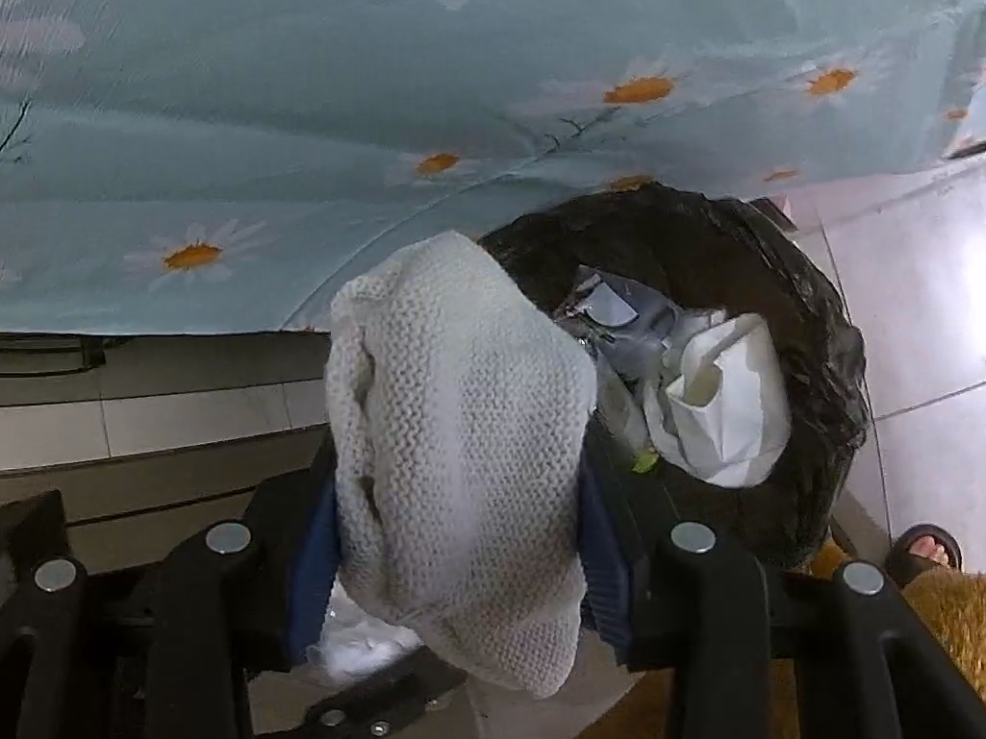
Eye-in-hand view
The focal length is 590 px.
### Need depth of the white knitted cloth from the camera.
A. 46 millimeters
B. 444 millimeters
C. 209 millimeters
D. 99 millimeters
D

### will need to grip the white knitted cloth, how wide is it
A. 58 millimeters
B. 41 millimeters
B

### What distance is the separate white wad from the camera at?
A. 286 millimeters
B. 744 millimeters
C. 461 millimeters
A

